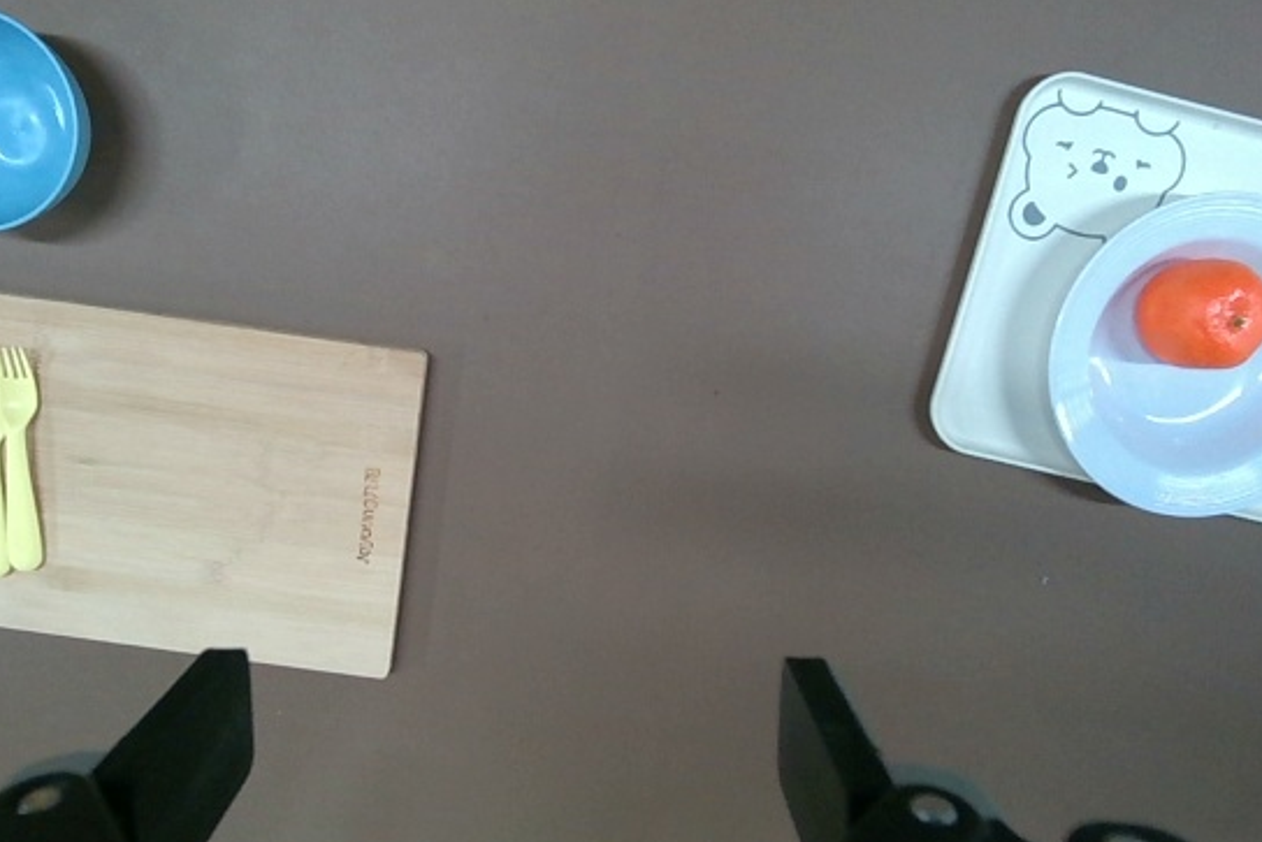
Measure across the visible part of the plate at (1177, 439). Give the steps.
Physical size: about 21.4 cm
Edge pixels: (1178, 202), (1178, 513)
Size in pixels = 513 - 202 = 311 px
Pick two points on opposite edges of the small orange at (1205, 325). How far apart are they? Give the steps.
Physical size: about 7.1 cm
Edge pixels: (1205, 258), (1205, 367)
Size in pixels = 367 - 258 = 109 px
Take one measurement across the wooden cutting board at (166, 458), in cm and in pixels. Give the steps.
Physical size: about 23.8 cm
Edge pixels: (141, 646), (185, 321)
Size in pixels = sqrt((185 - 141)^2 + (646 - 321)^2) = 328 px
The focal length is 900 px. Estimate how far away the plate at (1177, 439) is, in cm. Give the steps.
Distance = focal length * physical size / size in pixels = 900 * 21.4 / 311 = 61.9 cm
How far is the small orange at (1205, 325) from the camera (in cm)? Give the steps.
Distance = focal length * physical size / size in pixels = 900 * 7.1 / 109 = 58.6 cm
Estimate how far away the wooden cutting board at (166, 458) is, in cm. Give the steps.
Distance = focal length * physical size / size in pixels = 900 * 23.8 / 328 = 65.3 cm
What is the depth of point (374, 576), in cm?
63.4
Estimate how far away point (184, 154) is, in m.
0.598
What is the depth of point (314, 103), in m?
0.594
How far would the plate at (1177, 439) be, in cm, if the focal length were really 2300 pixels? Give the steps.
Distance = focal length * physical size / size in pixels = 2300 * 21.4 / 311 = 158.3 cm
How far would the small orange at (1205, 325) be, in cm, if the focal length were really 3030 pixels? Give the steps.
Distance = focal length * physical size / size in pixels = 3030 * 7.1 / 109 = 197.4 cm
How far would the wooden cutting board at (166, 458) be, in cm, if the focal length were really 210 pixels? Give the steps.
Distance = focal length * physical size / size in pixels = 210 * 23.8 / 328 = 15.2 cm
